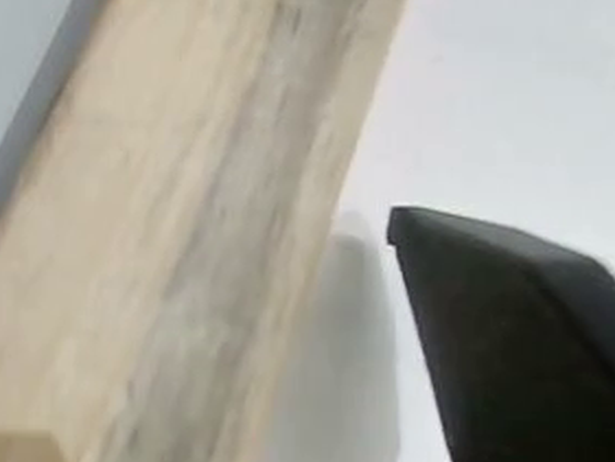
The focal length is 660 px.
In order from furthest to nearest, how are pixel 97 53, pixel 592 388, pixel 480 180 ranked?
pixel 480 180, pixel 97 53, pixel 592 388

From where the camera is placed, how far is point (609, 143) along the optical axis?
5.33 inches

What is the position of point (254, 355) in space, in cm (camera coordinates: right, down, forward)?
(-0.7, 1.6, 8.5)

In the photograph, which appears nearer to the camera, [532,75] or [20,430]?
[20,430]

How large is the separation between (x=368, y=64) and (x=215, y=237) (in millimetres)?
37

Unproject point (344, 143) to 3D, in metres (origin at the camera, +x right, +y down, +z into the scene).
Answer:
(0.005, -0.013, 0.103)

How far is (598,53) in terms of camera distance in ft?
0.454

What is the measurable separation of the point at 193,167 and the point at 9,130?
0.044m

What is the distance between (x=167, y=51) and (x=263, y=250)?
0.034m

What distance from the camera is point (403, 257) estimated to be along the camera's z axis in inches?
3.99

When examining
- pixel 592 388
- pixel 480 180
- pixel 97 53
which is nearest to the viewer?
pixel 592 388

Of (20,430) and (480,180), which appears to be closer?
(20,430)

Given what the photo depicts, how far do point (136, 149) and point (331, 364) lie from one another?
0.049m

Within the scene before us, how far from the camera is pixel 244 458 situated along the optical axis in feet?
0.270

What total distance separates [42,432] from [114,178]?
32mm

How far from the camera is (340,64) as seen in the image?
101mm

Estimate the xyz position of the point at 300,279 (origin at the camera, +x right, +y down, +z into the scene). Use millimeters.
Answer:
(-1, 6, 91)

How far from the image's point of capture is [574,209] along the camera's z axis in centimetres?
13.1

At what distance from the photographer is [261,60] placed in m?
0.100

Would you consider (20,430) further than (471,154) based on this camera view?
No

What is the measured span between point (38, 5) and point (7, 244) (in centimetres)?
5.7

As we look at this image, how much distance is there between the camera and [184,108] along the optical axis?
0.093m

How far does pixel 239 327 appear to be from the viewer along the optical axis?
85 millimetres
